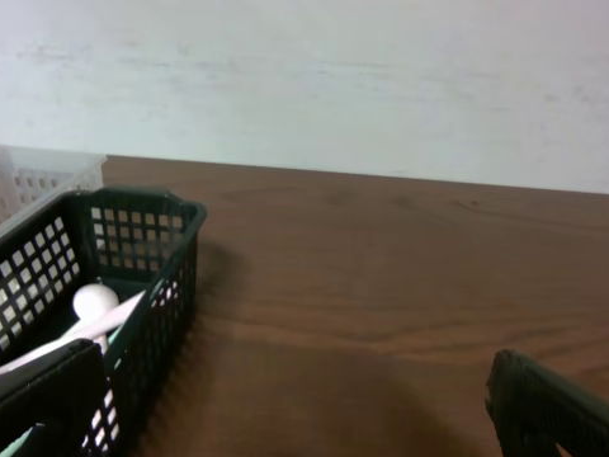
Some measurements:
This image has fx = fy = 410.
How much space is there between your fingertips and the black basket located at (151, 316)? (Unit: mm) 191
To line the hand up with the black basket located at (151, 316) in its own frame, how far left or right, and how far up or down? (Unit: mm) 91 to the left, 90 down
